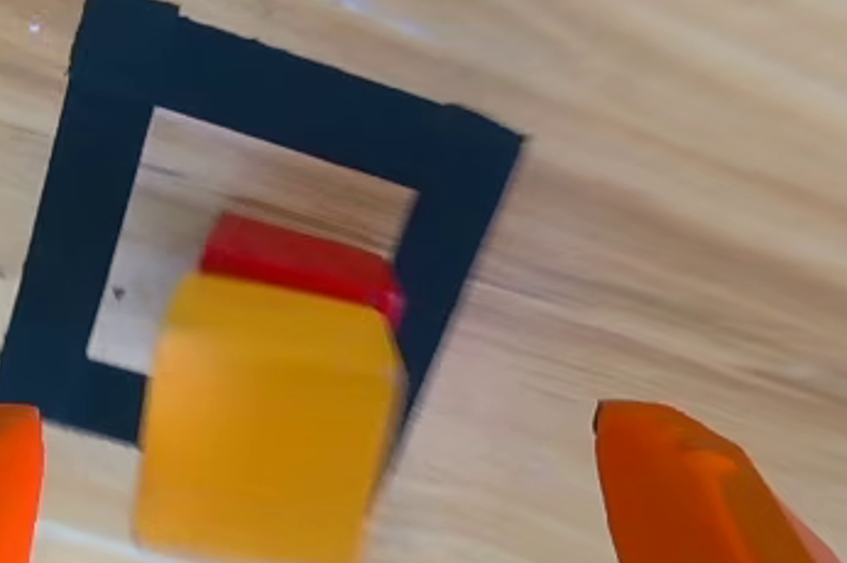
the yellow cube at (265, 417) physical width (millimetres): 39
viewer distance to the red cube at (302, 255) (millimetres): 205
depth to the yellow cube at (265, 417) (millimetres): 154
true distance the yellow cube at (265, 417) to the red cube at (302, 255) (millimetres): 61
